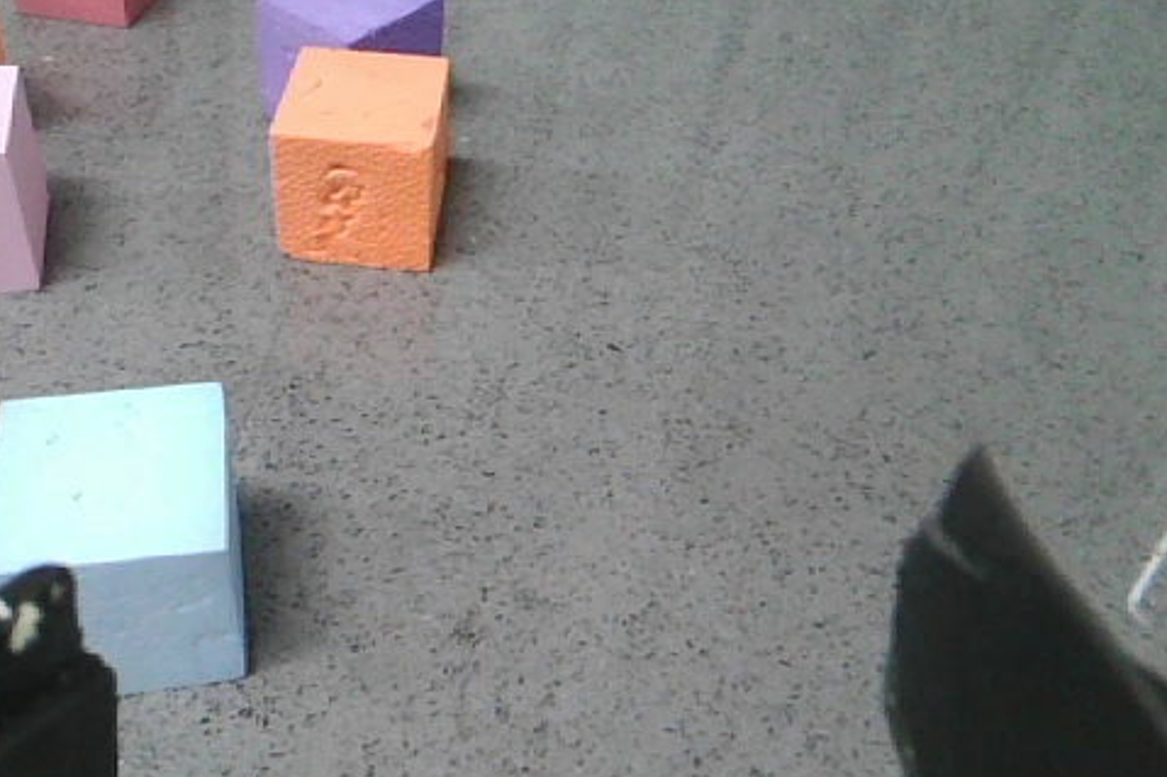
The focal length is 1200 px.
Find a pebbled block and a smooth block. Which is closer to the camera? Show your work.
Pebbled block: at (359, 132), depth ≈ 43.1 cm
Smooth block: at (110, 485), depth ≈ 30.8 cm
Comparison: 30.8 < 43.1
Answer: smooth block
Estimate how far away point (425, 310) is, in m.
0.449
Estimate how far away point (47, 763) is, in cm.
10.4
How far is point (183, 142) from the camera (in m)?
0.528
